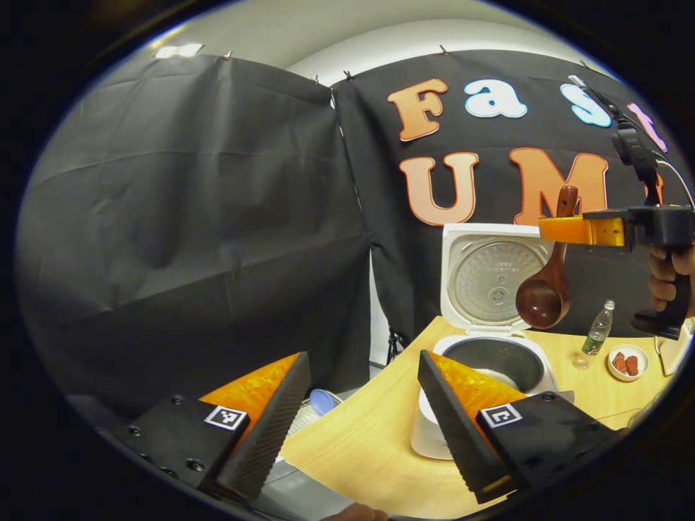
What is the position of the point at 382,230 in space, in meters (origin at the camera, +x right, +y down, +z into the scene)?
(0.158, -0.154, 1.027)

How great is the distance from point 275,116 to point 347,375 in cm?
140.5

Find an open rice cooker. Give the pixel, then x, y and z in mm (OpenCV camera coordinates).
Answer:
[489, 362], at (306, 252, 390)

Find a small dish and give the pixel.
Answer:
(628, 362)

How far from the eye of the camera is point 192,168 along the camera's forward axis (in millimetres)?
500

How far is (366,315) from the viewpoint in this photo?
113.0 centimetres

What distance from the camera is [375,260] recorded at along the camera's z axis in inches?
42.75

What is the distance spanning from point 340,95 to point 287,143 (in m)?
0.596

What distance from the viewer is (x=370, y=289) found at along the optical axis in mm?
1135

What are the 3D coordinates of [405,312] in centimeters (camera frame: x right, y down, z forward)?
(28.4, 28.8, 108.3)

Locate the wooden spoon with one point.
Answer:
(544,293)

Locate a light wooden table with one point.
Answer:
(358, 449)

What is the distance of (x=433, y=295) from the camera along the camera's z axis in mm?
943

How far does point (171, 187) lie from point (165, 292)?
12.26 inches

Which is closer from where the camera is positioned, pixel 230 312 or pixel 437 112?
pixel 230 312

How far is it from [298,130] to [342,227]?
50.8 cm

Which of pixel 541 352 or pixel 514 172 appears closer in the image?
pixel 541 352

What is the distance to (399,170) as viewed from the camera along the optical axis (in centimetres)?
89.8

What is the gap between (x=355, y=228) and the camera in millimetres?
1005

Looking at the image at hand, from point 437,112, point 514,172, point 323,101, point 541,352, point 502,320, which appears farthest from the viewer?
point 323,101

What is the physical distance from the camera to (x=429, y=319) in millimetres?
988

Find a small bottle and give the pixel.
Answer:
(598, 329)
